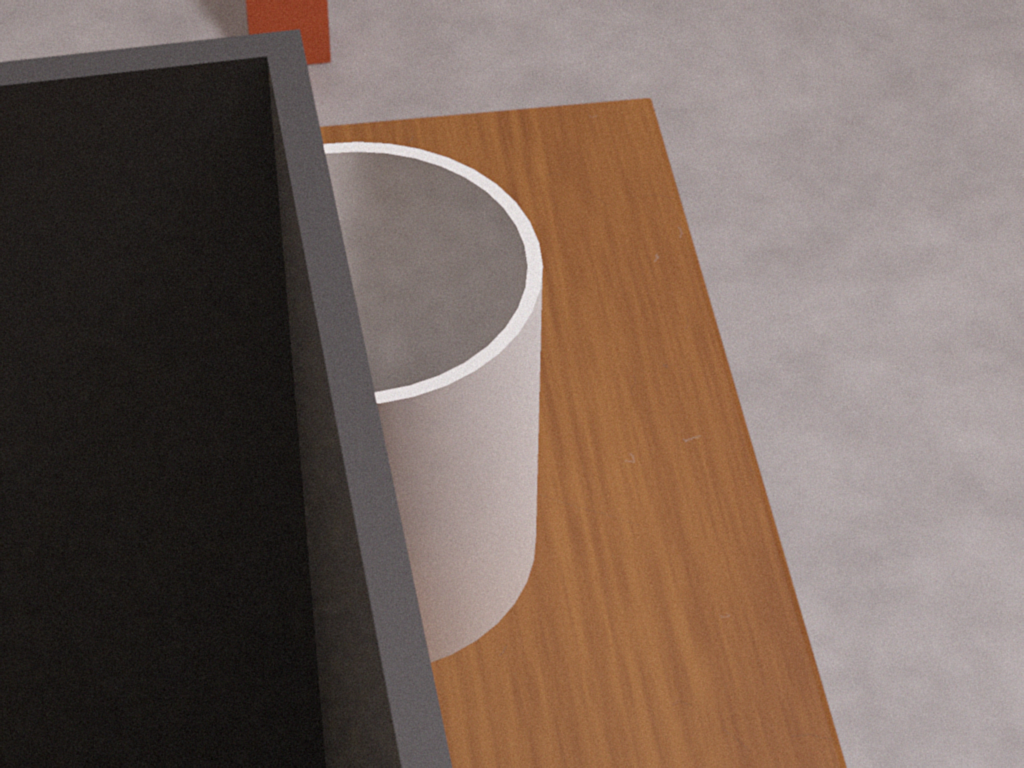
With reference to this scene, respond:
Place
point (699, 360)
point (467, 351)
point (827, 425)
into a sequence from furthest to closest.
point (827, 425) > point (699, 360) > point (467, 351)

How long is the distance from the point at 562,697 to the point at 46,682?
141mm

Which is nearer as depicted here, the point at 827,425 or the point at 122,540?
the point at 122,540

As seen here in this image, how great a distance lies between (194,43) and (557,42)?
1.532 meters

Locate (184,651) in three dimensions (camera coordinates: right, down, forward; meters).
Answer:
(-0.060, 0.049, 0.434)

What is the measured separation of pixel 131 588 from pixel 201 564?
0.013 metres

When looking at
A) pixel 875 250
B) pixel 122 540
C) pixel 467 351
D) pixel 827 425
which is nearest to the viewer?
pixel 122 540

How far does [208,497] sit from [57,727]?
0.067 meters

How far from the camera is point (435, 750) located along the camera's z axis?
258 millimetres

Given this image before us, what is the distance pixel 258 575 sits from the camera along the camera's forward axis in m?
0.423

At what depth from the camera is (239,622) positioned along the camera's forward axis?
431mm

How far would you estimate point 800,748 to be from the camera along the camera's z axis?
1.725 feet

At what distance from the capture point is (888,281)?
167.4 cm

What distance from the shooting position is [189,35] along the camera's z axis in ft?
6.102

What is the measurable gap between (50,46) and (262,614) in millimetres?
1483

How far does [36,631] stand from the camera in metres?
0.422

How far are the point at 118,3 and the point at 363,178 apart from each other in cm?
140.5

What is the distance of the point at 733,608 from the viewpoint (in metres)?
0.553

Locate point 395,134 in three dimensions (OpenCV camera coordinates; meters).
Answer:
(-0.033, -0.070, 0.669)

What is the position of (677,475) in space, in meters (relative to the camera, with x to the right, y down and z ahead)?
(0.040, 0.022, 0.581)

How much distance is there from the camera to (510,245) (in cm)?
52.0

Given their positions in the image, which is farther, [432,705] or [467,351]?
[467,351]

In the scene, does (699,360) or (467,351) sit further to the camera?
(699,360)
